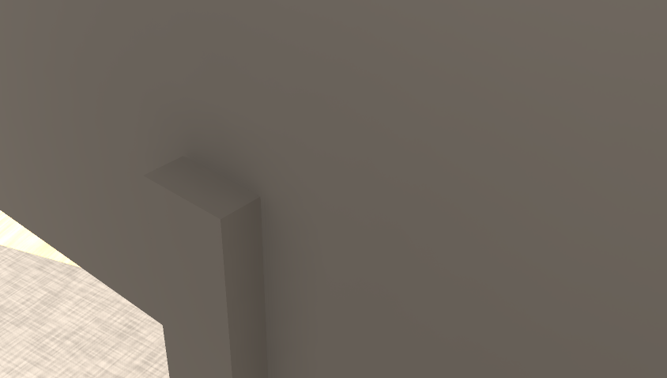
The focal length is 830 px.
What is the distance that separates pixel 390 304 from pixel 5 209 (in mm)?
365

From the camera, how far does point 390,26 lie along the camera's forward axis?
293mm

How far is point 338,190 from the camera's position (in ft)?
1.144

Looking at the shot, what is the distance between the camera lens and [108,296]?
75.3 centimetres

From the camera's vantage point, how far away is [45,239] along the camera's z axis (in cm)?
58.0

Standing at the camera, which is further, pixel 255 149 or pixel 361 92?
pixel 255 149

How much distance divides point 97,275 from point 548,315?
340 mm

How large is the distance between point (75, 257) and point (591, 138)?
1.306ft

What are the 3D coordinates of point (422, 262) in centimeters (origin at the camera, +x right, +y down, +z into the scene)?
(3.6, 2.9, 33.2)

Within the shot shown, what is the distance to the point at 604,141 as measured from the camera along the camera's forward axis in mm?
255

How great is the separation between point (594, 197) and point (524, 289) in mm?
52

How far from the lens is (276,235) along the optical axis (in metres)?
0.392

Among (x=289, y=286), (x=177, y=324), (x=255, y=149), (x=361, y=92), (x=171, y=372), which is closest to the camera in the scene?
(x=361, y=92)

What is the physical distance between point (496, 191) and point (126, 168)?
243 mm

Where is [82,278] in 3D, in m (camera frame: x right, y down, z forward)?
(-0.234, 0.084, 0.773)

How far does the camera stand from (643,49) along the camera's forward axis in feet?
0.771

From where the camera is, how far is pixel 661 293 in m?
0.264

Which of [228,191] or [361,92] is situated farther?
[228,191]

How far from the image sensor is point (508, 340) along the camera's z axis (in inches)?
12.51

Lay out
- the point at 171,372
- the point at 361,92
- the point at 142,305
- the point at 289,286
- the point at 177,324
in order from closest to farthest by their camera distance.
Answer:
the point at 361,92
the point at 289,286
the point at 177,324
the point at 171,372
the point at 142,305

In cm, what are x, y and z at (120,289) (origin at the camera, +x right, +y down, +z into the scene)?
(-13.7, 6.5, 53.2)

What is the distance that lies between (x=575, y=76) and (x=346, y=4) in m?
0.092

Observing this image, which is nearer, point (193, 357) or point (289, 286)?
point (289, 286)
